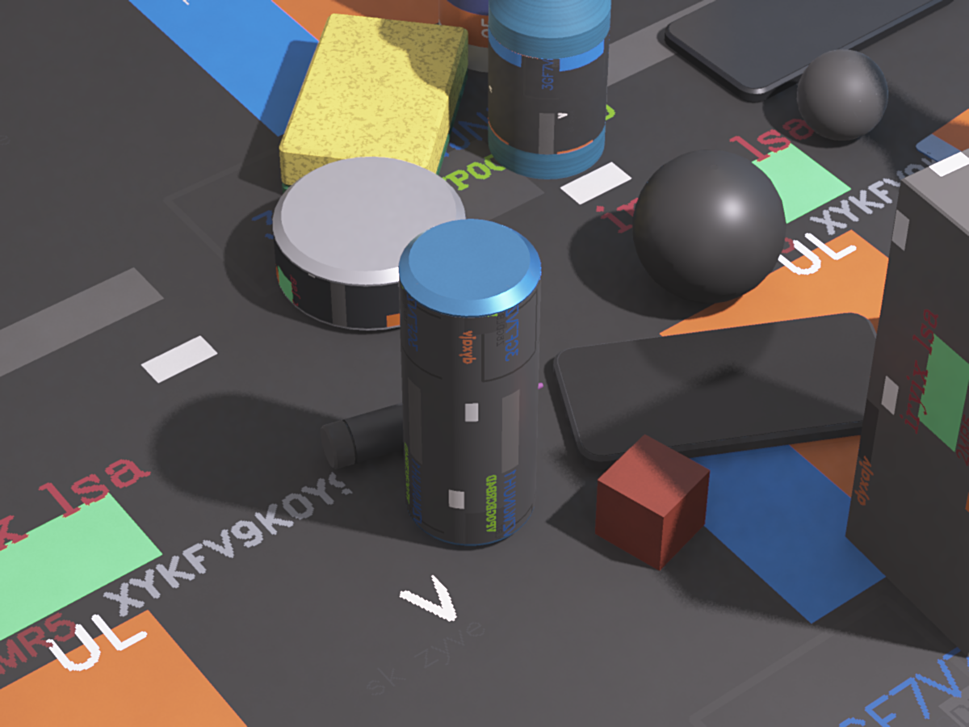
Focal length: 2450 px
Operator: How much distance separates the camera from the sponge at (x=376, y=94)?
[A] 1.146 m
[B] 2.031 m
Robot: A
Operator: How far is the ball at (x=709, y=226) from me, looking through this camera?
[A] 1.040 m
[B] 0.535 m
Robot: A
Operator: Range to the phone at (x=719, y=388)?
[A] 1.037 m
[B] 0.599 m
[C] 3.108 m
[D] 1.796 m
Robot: A
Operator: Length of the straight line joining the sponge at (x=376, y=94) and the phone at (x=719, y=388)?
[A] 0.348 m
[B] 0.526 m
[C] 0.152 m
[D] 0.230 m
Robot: D
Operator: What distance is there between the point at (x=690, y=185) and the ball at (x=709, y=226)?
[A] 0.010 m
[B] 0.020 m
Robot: B
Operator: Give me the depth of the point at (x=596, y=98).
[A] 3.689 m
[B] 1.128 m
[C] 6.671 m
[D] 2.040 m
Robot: B
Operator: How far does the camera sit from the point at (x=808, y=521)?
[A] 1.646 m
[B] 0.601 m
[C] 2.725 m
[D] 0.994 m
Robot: D
